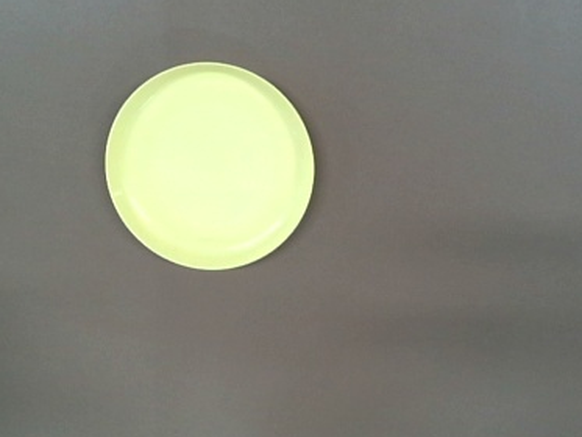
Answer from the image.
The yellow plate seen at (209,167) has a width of 18.5 cm.
